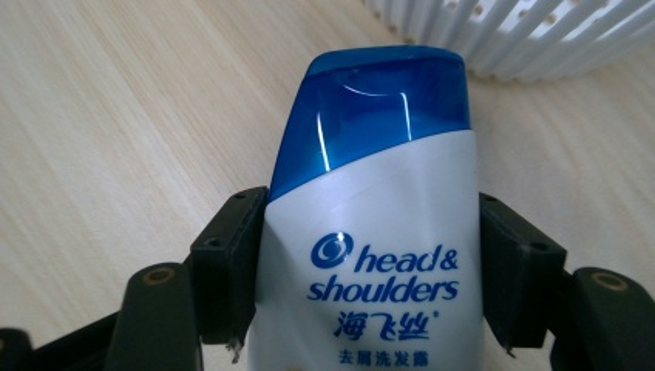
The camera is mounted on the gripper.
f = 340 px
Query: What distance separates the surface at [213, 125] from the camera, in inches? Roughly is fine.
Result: approximately 5 in
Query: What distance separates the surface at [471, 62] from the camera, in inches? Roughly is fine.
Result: approximately 4 in
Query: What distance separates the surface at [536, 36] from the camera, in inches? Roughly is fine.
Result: approximately 3 in
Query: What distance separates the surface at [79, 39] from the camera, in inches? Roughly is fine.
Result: approximately 5 in
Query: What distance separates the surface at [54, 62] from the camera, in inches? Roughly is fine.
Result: approximately 5 in
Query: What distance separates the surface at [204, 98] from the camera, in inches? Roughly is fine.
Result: approximately 5 in
